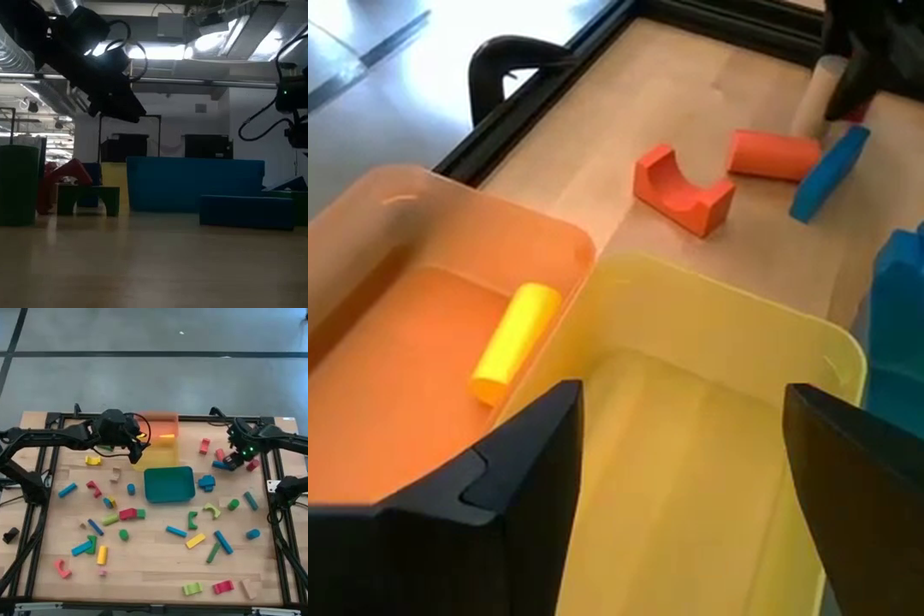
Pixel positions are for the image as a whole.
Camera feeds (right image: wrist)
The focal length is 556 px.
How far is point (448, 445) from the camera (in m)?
0.264
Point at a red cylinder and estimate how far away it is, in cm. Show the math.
Position in the image: (770, 154)
Edges: (732, 151), (816, 162)
Span in the image = sqrt((816 - 732)^2 + (162 - 151)^2) = 85 px
Actual span: about 6.0 cm
Distance from the camera = focal length * actual span / span in the image = 556 * 6.0 / 85 = 39.2 cm
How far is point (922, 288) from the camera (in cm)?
27.3
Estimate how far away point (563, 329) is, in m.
0.237
